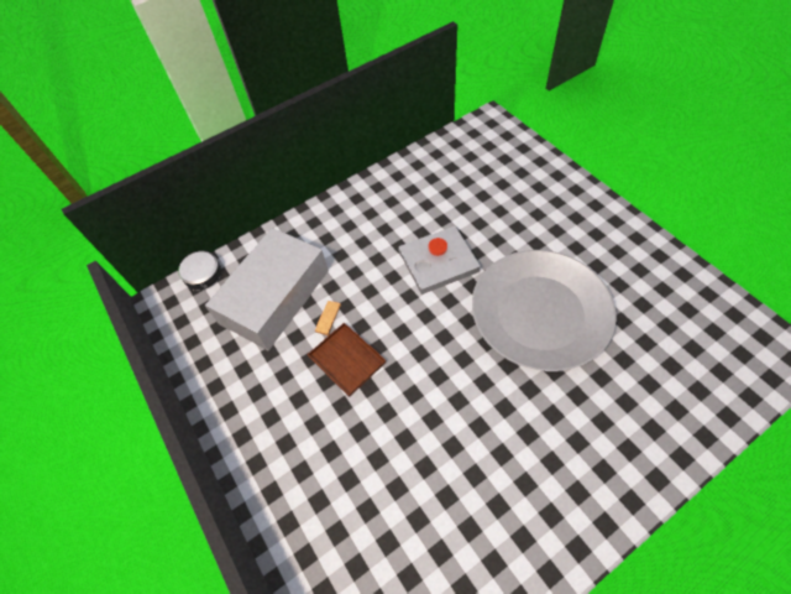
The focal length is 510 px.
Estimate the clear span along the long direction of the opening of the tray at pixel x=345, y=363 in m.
0.118 m
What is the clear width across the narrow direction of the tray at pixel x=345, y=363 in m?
0.094 m
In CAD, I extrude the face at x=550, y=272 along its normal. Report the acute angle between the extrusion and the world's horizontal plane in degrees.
69°
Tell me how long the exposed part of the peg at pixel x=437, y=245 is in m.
0.010 m
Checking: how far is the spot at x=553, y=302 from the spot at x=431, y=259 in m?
0.262 m
